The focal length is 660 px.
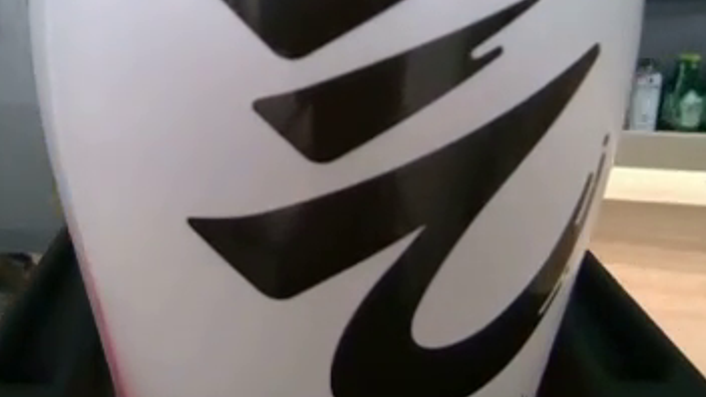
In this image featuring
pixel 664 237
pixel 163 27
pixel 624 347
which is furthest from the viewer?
pixel 664 237

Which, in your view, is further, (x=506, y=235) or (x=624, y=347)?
(x=624, y=347)

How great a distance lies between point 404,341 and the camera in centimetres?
6.8

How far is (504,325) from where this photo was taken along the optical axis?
7.3cm

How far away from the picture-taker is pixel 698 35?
157.4 cm

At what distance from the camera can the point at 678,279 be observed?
0.428 metres

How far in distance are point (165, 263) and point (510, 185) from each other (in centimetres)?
3.5

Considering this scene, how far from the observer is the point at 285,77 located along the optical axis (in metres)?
0.055

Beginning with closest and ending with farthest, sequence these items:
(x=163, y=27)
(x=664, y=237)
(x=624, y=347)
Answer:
1. (x=163, y=27)
2. (x=624, y=347)
3. (x=664, y=237)

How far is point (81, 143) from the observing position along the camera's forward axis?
62 mm

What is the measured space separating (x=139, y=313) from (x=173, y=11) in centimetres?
3.3

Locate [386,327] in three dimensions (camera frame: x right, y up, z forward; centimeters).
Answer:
(0.3, -1.3, 6.7)

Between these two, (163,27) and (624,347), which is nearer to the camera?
(163,27)

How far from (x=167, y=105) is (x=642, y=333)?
6.8cm

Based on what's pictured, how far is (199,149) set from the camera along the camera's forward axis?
58mm

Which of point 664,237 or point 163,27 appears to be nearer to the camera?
point 163,27

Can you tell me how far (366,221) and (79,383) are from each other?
4.2 centimetres

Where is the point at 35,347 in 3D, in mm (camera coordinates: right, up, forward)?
(-41, -19, 78)

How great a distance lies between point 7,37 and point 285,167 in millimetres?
388

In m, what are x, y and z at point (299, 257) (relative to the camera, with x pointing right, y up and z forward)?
(-0.005, -0.006, 0.062)

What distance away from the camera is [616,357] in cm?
8.9

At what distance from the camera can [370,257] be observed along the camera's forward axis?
6.3 centimetres
